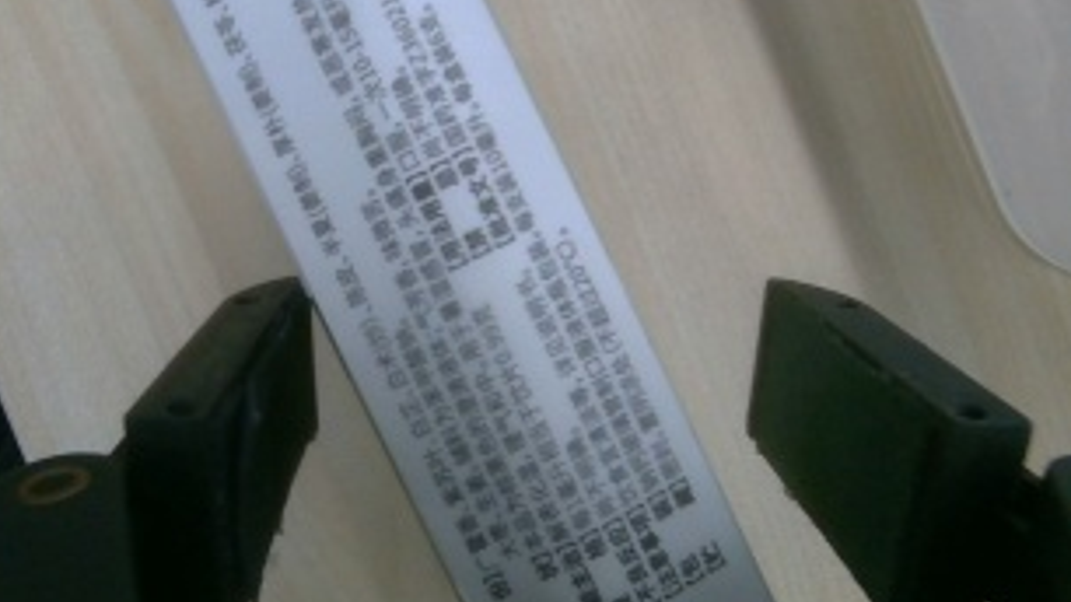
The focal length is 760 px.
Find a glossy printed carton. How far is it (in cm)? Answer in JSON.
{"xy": [460, 260], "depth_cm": 7.2}
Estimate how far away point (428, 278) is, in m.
0.071
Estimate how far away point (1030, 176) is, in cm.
16.6
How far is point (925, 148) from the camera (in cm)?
17.1
